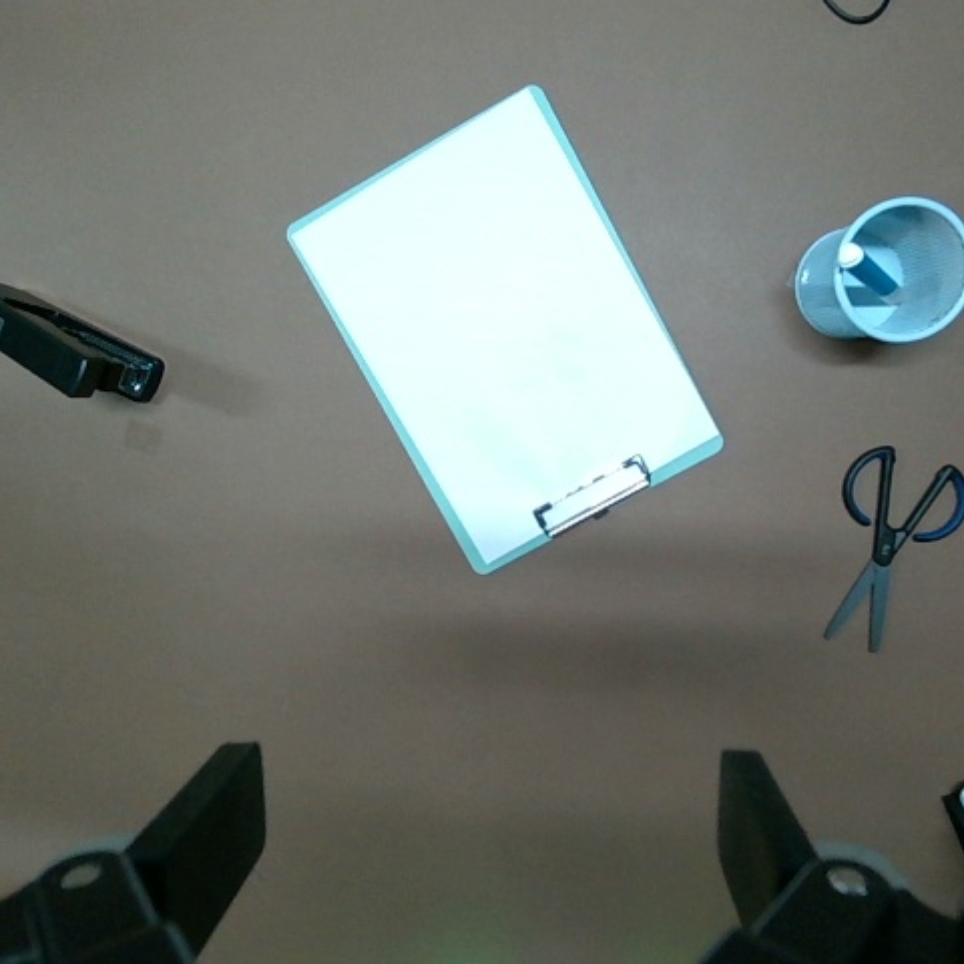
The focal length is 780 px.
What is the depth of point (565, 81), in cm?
57.7
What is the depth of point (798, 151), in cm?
57.7
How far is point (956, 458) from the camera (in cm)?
60.1
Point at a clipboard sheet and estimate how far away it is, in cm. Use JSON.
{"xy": [478, 286], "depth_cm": 59.7}
